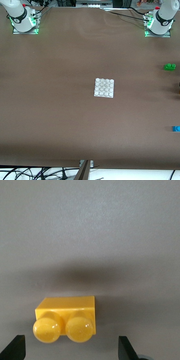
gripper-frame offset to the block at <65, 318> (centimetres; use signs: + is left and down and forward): [0.7, -2.4, -0.3]
